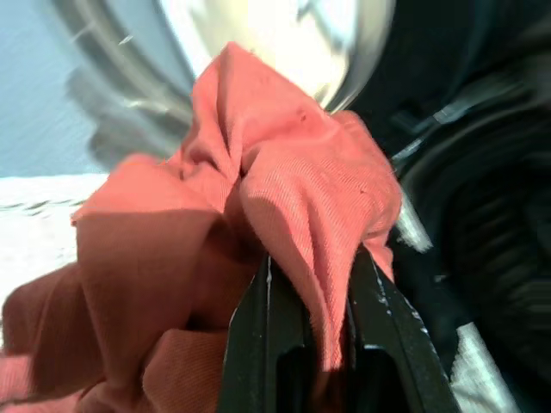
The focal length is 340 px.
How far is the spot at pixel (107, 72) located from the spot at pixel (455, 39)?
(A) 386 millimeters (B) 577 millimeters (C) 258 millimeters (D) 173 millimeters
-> (C)
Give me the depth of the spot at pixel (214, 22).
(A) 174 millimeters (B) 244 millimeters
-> (B)
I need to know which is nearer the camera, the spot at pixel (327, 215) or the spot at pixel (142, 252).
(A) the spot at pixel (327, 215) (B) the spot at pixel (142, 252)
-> (A)
